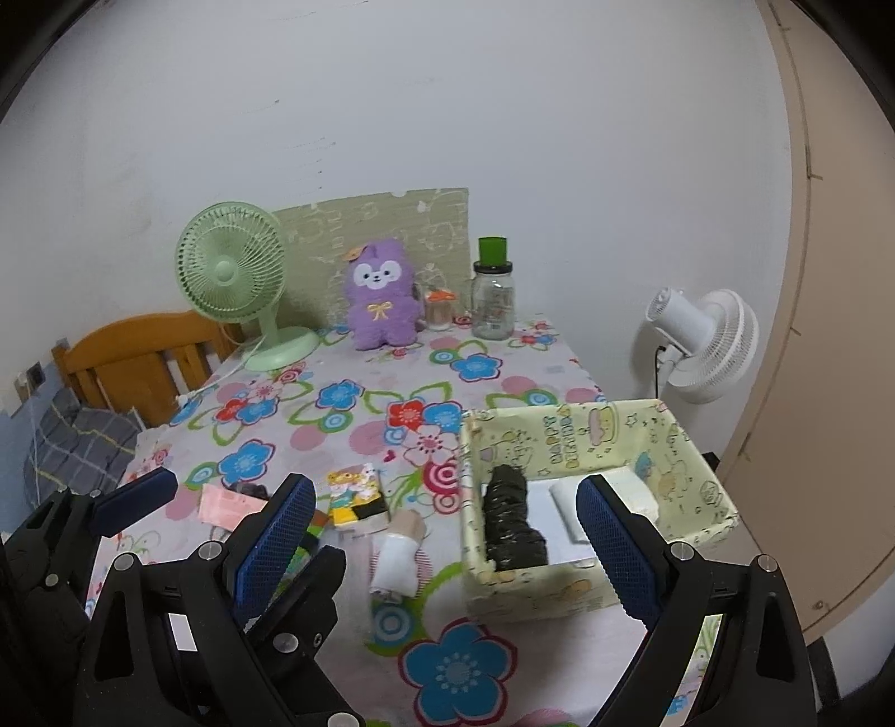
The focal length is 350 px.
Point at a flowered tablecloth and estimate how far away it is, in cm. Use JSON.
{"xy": [358, 431], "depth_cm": 43.4}
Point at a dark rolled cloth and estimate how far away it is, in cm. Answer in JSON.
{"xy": [512, 518], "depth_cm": 25.0}
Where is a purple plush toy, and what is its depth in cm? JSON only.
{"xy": [384, 294], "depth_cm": 61.2}
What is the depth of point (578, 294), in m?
0.752
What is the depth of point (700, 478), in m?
0.209
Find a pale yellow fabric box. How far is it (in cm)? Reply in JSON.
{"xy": [688, 487], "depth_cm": 22.1}
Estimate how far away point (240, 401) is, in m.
0.508
